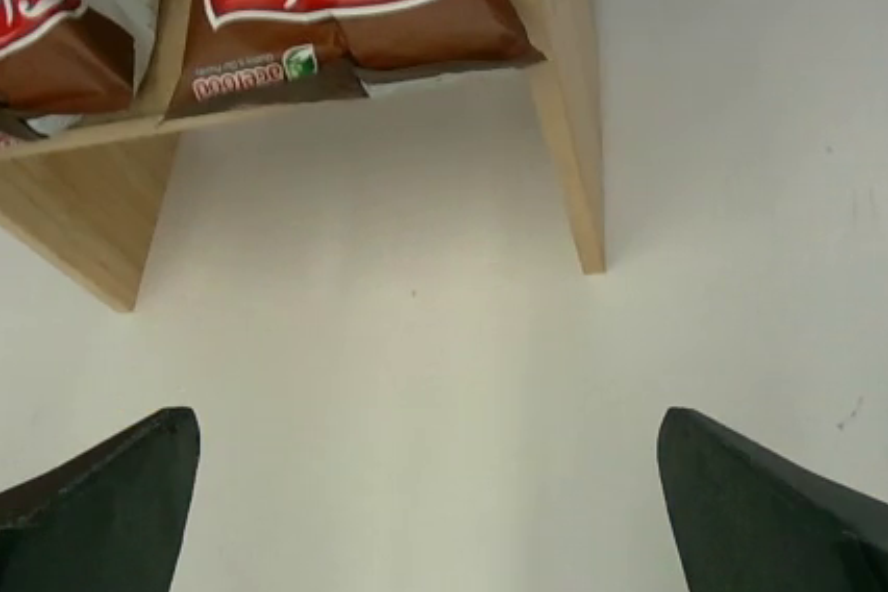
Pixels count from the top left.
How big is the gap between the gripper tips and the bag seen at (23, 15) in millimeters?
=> 362 mm
